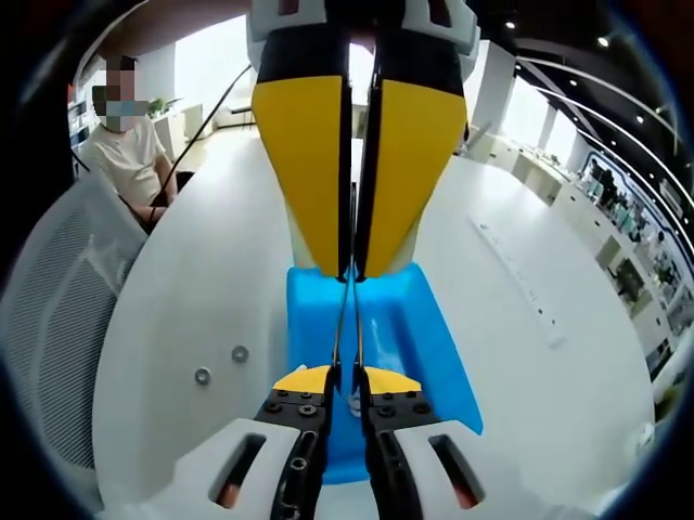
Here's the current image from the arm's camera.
i need the depth for point <245, 330>
A: 0.195 meters B: 0.353 meters
Answer: A
I want to know how far point <270, 273> is from the camera.
A: 0.154 meters B: 0.249 meters C: 0.095 meters
Answer: B
Please compare point <205, 142> and point <519, 404> and say which is nearer to the camera.
A: point <205, 142> B: point <519, 404>
Answer: B
If I'm looking through this camera, how far away is point <464, 397>?
A: 0.130 meters B: 0.042 meters C: 0.074 meters
Answer: A
What distance separates point <214, 215> from the camera?
A: 1.045 meters B: 0.571 meters C: 0.171 meters D: 0.312 meters
Answer: D
What's the camera depth reading for point <490, 285>?
A: 0.417 meters B: 0.280 meters
Answer: B
How far would I have to move to get from point <205, 142> to point <490, 285> in a straight line?
A: 7.678 meters B: 4.089 meters
Answer: B
